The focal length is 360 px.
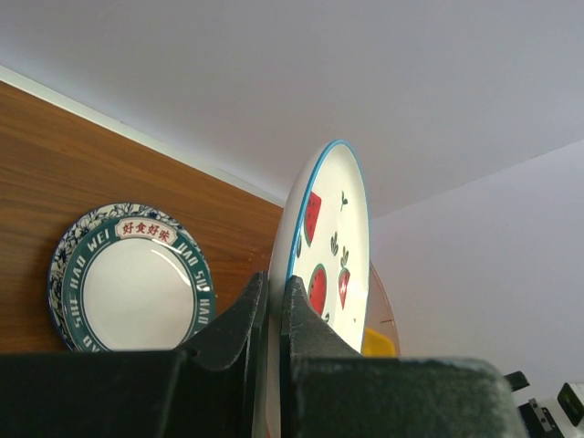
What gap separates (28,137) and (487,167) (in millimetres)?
910

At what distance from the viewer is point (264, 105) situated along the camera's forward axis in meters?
0.548

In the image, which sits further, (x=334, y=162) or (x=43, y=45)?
(x=43, y=45)

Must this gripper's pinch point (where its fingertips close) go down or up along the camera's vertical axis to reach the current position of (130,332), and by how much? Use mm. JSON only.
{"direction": "down", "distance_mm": 96}

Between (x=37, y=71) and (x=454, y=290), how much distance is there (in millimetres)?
924

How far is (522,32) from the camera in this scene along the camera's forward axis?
1.631ft

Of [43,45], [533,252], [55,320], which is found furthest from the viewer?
[533,252]

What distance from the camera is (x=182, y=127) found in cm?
56.2

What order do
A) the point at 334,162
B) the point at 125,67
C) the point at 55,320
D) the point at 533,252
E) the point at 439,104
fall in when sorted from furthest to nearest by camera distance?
the point at 533,252 → the point at 439,104 → the point at 125,67 → the point at 55,320 → the point at 334,162

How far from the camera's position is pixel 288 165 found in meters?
0.720

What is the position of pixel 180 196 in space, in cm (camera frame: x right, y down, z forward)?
(-18.5, -4.0, 55.7)

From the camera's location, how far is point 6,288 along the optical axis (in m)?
0.332

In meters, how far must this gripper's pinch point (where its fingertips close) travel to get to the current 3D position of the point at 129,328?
0.311

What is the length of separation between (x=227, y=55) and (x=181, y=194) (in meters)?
0.223

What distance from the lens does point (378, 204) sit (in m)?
0.985

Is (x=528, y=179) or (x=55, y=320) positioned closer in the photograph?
(x=55, y=320)

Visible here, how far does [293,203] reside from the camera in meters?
0.162

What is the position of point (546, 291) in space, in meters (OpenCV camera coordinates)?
(0.555, 0.156, 0.787)

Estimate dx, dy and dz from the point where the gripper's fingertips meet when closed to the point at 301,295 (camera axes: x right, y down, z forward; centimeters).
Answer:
(0.9, -0.1, -3.4)

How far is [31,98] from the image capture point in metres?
0.411

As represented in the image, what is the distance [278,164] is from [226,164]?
0.103 metres

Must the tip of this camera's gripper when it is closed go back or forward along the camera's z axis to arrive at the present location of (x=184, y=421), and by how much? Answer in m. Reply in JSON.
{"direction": "back", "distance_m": 0.111}

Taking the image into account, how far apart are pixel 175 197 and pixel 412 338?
705 millimetres

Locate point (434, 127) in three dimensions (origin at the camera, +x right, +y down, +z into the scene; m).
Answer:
(0.263, -0.182, 0.680)

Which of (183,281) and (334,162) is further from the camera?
(183,281)

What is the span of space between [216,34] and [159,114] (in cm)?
16.6

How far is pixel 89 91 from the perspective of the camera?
1.531 feet
